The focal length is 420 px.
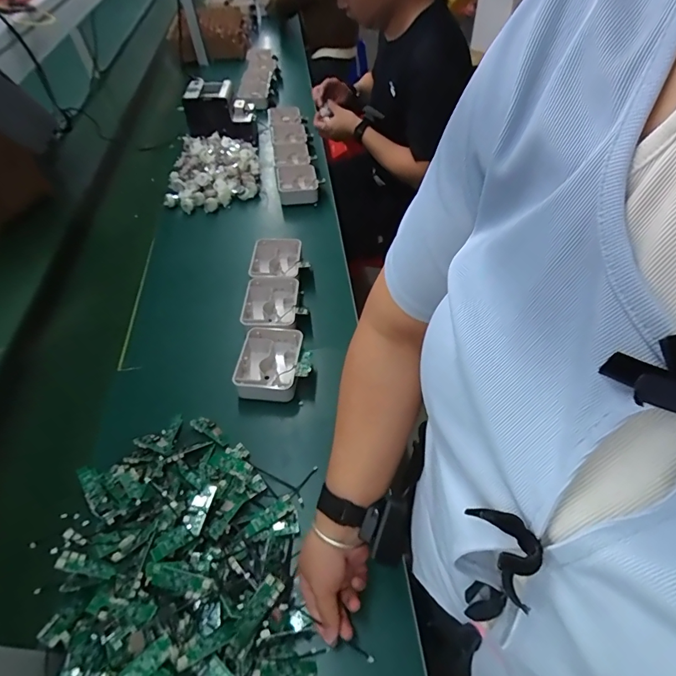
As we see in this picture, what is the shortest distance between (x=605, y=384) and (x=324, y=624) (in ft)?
1.392

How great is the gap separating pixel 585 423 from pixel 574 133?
0.127m

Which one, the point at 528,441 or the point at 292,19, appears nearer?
the point at 528,441

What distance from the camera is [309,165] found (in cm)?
109.1

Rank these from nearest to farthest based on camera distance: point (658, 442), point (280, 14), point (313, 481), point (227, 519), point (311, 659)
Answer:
point (658, 442) < point (311, 659) < point (227, 519) < point (313, 481) < point (280, 14)

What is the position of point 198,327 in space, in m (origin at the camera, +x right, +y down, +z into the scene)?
(-0.346, -0.027, 1.050)

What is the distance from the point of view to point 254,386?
2.220ft

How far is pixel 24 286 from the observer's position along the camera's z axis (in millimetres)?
1164

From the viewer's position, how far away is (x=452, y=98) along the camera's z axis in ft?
3.270

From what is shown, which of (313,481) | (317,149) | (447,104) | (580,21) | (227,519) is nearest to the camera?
(580,21)

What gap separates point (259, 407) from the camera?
0.688 metres

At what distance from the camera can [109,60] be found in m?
1.601

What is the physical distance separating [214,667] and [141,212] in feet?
3.876

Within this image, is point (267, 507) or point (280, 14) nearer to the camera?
point (267, 507)

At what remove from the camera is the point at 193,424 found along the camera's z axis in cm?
65.5

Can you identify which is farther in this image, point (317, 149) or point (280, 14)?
point (280, 14)

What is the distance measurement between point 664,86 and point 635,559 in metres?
0.178

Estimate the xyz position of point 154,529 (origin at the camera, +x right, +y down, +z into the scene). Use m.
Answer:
(-0.220, 0.230, 0.511)

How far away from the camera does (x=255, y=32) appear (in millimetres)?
1781

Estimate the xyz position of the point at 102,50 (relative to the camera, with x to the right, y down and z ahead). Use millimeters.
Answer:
(-843, -1031, 1518)

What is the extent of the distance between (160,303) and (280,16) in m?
1.468

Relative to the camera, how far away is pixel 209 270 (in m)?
1.065

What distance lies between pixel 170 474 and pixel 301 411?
0.212 meters
